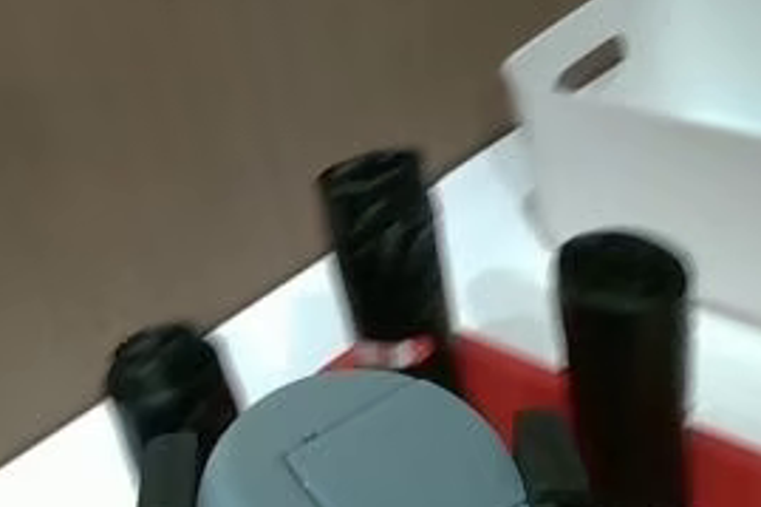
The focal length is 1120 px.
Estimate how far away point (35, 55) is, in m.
0.539
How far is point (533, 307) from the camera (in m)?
0.618
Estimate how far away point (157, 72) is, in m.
0.588
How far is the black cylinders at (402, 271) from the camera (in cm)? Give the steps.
Physical span: about 4.0 cm
Opposite edges: (342, 285), (439, 264)
Span in the image = sqrt((439 - 342)^2 + (285 - 264)^2) = 99 px
Distance = focal length * physical span / span in the image = 1120 * 4.0 / 99 = 45.3 cm
